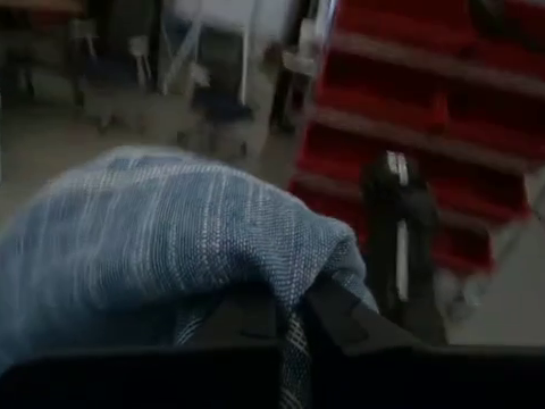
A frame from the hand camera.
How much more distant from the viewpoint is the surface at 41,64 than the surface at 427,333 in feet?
Relative to the camera, the surface at 41,64 is deeper than the surface at 427,333 by 8.4 feet.
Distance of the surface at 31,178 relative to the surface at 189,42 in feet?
The direct distance between the surface at 189,42 and the surface at 31,178 works out to 5.9 feet.
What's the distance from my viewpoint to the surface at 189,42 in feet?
The surface at 189,42 has a depth from the camera of 10.7 feet.
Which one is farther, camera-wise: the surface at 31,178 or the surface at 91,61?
Between the surface at 31,178 and the surface at 91,61, the one lying at greater depth is the surface at 91,61.
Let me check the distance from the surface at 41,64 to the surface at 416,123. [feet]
From the surface at 41,64 to the surface at 416,123 it is 10.0 feet.
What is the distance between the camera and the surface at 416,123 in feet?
The range from the camera to the surface at 416,123 is 5.3 feet.
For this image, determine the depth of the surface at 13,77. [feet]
Along the camera's viewing axis, the surface at 13,77 is 9.7 feet out.
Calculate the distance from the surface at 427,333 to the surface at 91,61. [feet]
The surface at 91,61 lies at a distance from the surface at 427,333 of about 11.3 feet.
